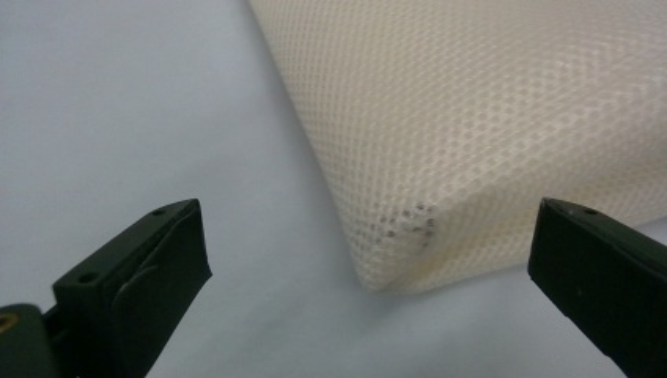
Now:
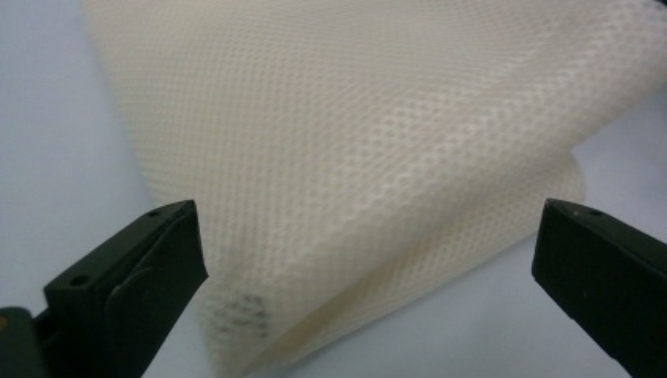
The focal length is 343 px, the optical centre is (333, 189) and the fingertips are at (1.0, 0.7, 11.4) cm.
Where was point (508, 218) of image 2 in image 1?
[648, 192]
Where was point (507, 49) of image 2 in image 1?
out of view
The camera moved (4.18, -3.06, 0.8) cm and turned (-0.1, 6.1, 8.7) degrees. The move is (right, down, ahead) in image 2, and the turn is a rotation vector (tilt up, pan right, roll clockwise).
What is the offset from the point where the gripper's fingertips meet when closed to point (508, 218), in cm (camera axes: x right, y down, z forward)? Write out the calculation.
Same point in image 1: (648, 192)
Lens distortion: small
Corrected for the turn = (648, 192) rotated by (0.1, -6.1, -8.7) degrees = (584, 150)
Shift in x = 584 - 508 = 76 px
Pixels from centre = 584 - 333 = 251 px
Depth = (focal length * move right - pixels from centre * move ahead) / shift = (343 * 4.18 - 251 * 0.8) / 76 = (1433.74 - 200.8) / 76 = 1232.94 / 76 = 16.2 cm
Right of the camera = (x - centre x) * depth / focal length = (508 - 333) * 16.2 / 343 = 8.3 cm
Down from the camera = (y - centre y) * depth / focal length = (218 - 189) * 16.2 / 343 = 1.4 cm
From the fingertips = (right, down, depth) - fingertips = (8.3, 1.4, 16.2) - (1.0, 0.7, 11.4) = (7.3, 0.7, 4.8) cm
Between the fingers? no
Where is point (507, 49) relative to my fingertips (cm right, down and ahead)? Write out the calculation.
Same point in image 1: out of view, so can't triangulate
Estimated depth: about 13.2 cm
Right of the camera = (x - centre x) * depth / focal length = (507 - 333) * 13.2 / 343 = 6.7 cm
Down from the camera = (y - centre y) * depth / focal length = (49 - 189) * 13.2 / 343 = -5.4 cm
From the fingertips = (right, down, depth) - fingertips = (6.7, -5.4, 13.2) - (1.0, 0.7, 11.4) = (5.7, -6.1, 1.8) cm
Between the fingers? no
